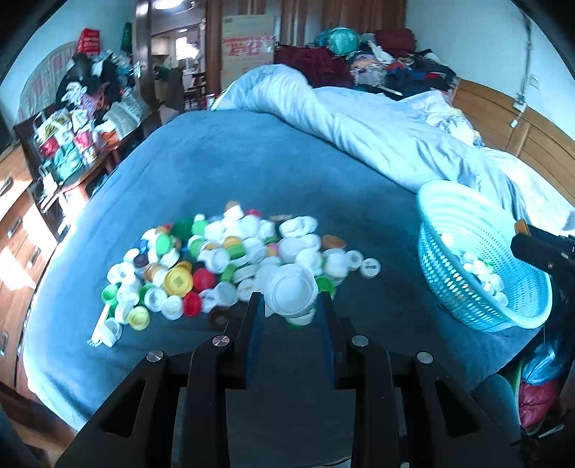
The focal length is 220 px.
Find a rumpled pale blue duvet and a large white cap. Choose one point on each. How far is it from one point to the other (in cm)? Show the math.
Rumpled pale blue duvet: at (359, 126), depth ≈ 66.3 cm
Large white cap: at (292, 293), depth ≈ 11.7 cm
Gap across the image ≈ 50.2 cm
Depth gap = 66.3 - 11.7 = 54.6 cm
Total distance = √(gap across the image² + depth gap²) = √(50.2² + 54.6²) = 74.2 cm
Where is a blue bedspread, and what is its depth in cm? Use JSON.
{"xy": [252, 165], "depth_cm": 54.7}
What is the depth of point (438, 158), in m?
0.534
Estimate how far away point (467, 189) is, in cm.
36.5
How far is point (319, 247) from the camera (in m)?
0.327
